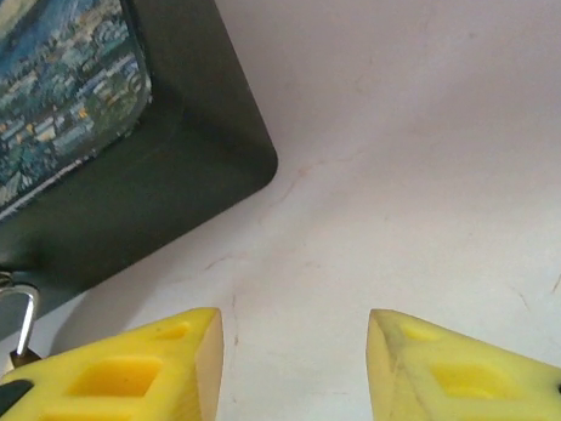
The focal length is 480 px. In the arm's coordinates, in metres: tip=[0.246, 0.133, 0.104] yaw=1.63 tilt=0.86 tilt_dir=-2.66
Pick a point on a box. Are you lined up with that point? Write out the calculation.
Box: pixel (84, 137)
Where the gripper would land, going straight down: (403, 322)
Error right in the image ≈ -0.077 m
Error up in the image ≈ 0.056 m
Image right, in the arm's axes = (cos(yaw), sin(yaw)) = (cos(1.63), sin(1.63)) = (-0.059, 0.998)
Image up, in the arm's axes = (-sin(yaw), cos(yaw)) = (-0.998, -0.059)
Move = error right × image right + error up × image up = -0.077 × (-0.059, 0.998) + 0.056 × (-0.998, -0.059) = (-0.051, -0.080) m
New position = tip + move = (0.246, 0.133) + (-0.051, -0.080) = (0.195, 0.053) m
Length of the move = √((-0.051)² + (-0.080)²) = 0.095 m
Lined up (within 0.02 m)? 0.095 ≥ 0.02, so no
